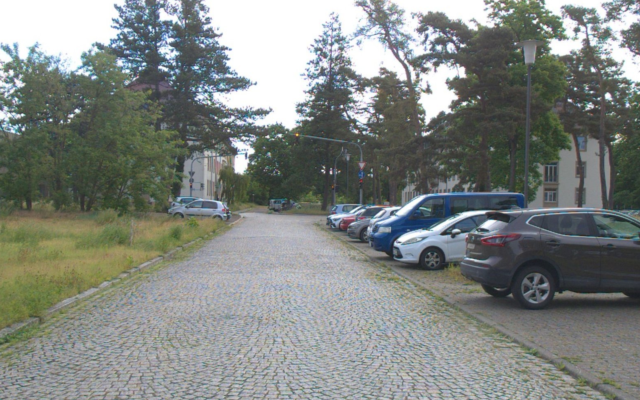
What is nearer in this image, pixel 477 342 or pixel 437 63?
pixel 477 342

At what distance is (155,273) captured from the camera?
48.8 feet

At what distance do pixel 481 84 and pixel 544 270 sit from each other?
34.5m

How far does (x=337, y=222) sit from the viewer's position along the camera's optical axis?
3800cm

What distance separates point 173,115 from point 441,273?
46.2 m

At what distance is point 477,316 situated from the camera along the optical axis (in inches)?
394

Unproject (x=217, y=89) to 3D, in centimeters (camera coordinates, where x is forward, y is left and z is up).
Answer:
(6232, 964, 992)

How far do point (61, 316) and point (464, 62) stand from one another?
121 ft

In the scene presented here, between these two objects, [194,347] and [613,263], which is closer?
[194,347]

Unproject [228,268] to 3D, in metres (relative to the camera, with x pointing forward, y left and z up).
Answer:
(15.57, 2.16, -1.54)

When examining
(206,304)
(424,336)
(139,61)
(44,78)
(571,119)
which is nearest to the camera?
(424,336)

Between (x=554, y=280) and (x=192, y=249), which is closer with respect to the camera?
(x=554, y=280)

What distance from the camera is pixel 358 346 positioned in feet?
23.8

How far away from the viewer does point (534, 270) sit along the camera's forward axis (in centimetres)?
1075

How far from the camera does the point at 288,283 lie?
12.5 meters

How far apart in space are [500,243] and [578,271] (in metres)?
1.32

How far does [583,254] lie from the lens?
35.6 ft

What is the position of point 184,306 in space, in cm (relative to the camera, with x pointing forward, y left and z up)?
(973, 200, -150)

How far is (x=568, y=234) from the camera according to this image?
1092 centimetres

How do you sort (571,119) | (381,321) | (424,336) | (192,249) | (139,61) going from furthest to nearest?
(571,119), (139,61), (192,249), (381,321), (424,336)

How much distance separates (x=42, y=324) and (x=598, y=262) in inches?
333

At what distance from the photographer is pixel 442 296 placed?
1211 centimetres

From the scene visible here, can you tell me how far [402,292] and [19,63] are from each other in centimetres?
3603
